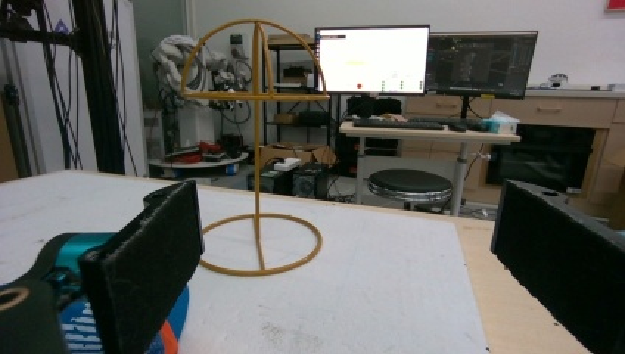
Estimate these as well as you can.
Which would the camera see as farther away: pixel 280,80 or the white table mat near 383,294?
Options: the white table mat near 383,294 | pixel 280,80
pixel 280,80
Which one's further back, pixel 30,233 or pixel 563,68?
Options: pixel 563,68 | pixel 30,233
pixel 563,68
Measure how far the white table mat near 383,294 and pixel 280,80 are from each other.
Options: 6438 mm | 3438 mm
3438 mm
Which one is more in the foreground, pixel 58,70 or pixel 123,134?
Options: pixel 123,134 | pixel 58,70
pixel 58,70
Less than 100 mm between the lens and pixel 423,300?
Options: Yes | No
No
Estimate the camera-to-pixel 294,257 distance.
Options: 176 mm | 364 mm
364 mm
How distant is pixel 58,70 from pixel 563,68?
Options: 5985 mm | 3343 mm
3343 mm
